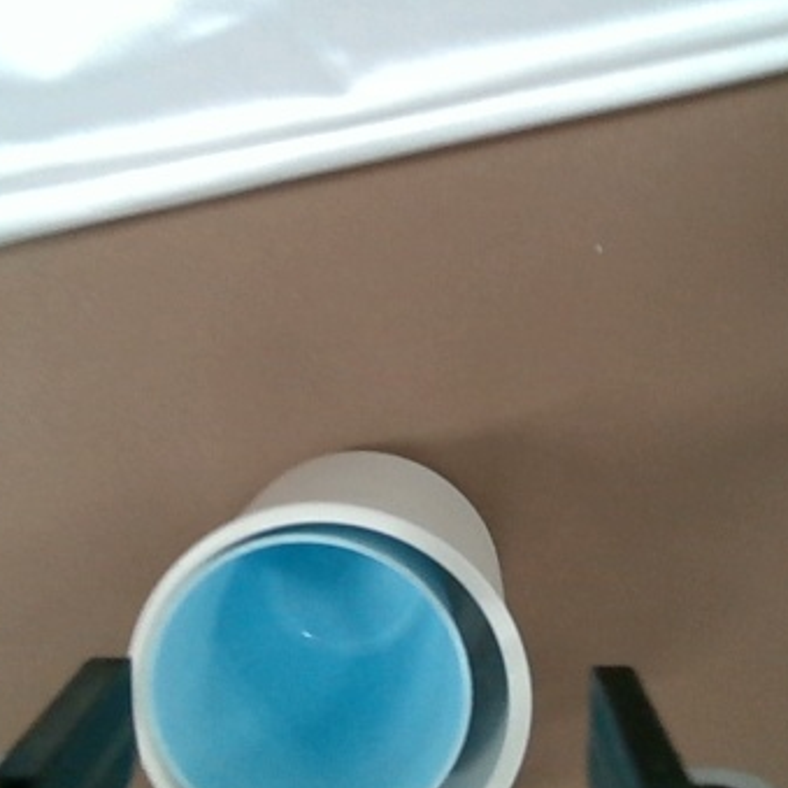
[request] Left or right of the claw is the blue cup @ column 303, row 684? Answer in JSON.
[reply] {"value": "left"}
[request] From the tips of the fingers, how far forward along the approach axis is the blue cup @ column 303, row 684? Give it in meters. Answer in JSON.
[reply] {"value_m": 0.098}
